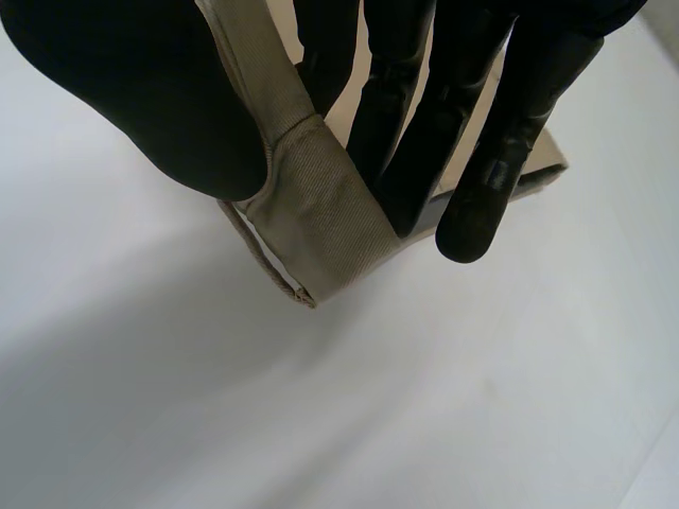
The depth at the spot at (276, 299) is 27.5 cm.
